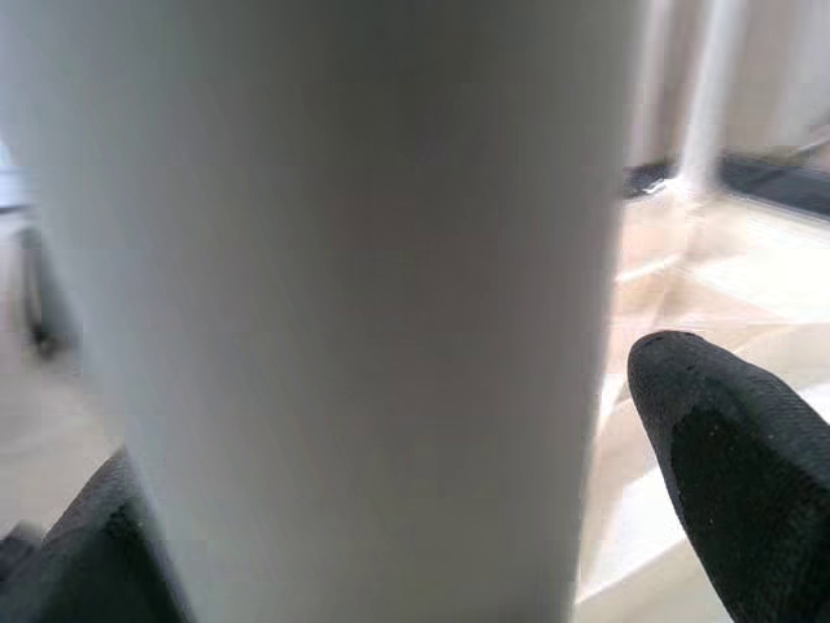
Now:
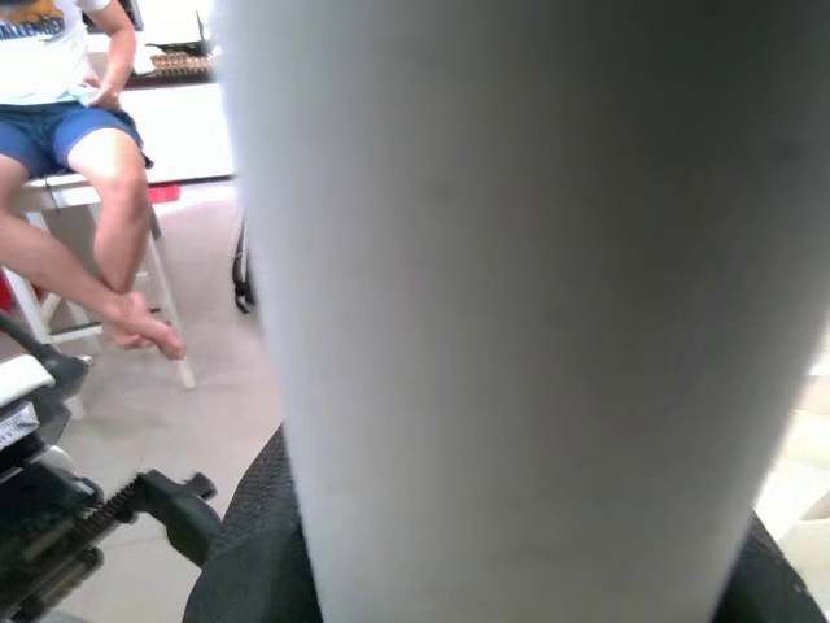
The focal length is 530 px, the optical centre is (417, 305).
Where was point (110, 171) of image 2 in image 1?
out of view
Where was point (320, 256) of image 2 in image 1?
out of view
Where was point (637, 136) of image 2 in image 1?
out of view
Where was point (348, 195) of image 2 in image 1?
out of view
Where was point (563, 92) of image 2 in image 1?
out of view
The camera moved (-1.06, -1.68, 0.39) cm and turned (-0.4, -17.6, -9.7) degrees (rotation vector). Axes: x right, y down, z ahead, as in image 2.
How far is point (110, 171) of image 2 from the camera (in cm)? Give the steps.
Same point in image 1: out of view, so can't triangulate
Depth ≈ 110.0 cm
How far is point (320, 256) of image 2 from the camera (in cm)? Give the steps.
Same point in image 1: out of view, so can't triangulate
Depth ≈ 4.8 cm
